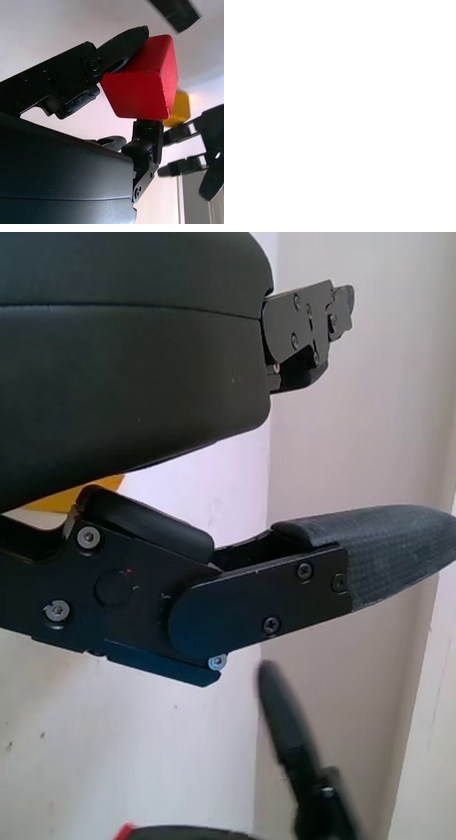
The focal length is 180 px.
Operator: How much distance separates the camera from the surface at x=21, y=20? (Unit: cm)
Robot: 21.7
Operator: How much distance separates the camera from the surface at x=60, y=194? (Unit: cm)
Robot: 6.2
Operator: How much distance separates the camera from the surface at x=177, y=191? (Unit: cm)
Robot: 130.7
Operator: How much distance separates the camera from the surface at x=180, y=128? (Unit: cm)
Robot: 26.2
Operator: How much distance separates the camera from the surface at x=174, y=216? (Unit: cm)
Robot: 122.3
Operator: How much distance separates the camera from the surface at x=174, y=212? (Unit: cm)
Robot: 123.6
